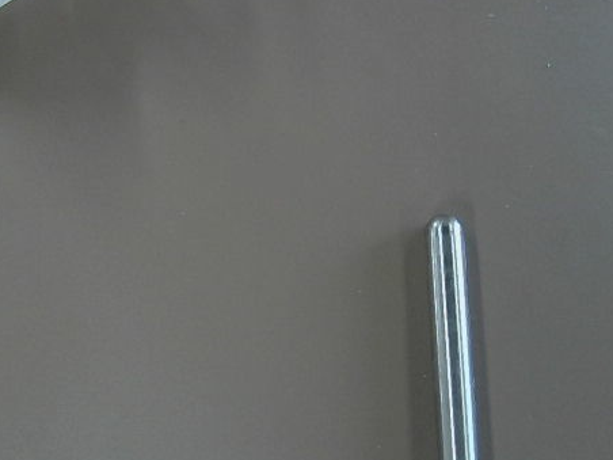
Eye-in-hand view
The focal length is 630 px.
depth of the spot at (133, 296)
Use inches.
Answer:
16.5 in
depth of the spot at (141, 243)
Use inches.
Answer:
16.5 in
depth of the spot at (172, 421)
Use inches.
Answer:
16.6 in
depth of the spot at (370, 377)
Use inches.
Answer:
16.4 in
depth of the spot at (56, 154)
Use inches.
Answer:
16.5 in
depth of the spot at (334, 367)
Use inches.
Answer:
16.4 in
